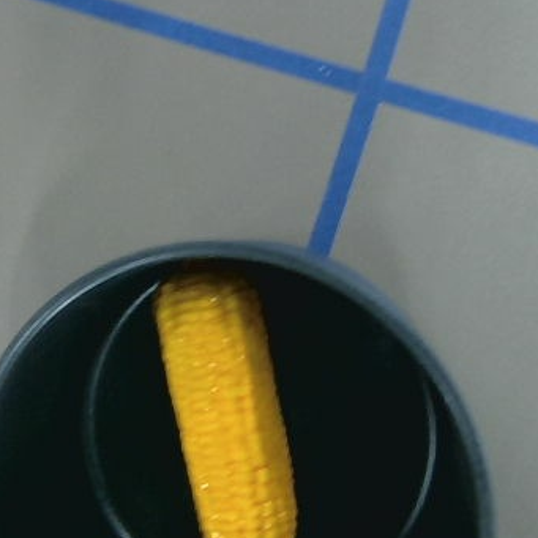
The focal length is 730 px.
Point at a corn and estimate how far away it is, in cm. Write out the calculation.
Pixel: (209, 319)
Endpoints: (179, 426), (278, 407)
Span in the image = √((278 - 179)² + (426 - 407)²) = 101 px
Actual span ≈ 3.9 cm
Distance = focal length × actual span / span in the image = 730 × 3.9 / 101 = 28.2 cm
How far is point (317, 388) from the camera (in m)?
0.306
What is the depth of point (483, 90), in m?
0.302
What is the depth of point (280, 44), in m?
0.316
